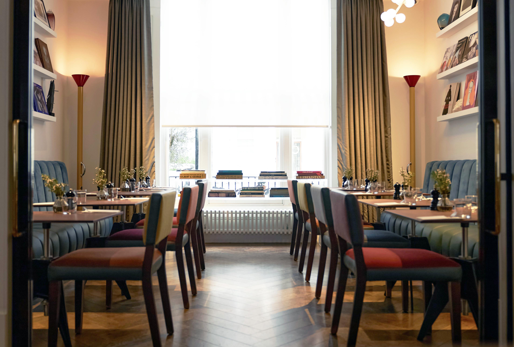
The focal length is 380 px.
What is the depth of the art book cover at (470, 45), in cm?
421.1
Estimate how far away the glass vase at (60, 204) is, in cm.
241.6
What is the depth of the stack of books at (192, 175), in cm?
530.1
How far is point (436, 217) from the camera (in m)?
2.102
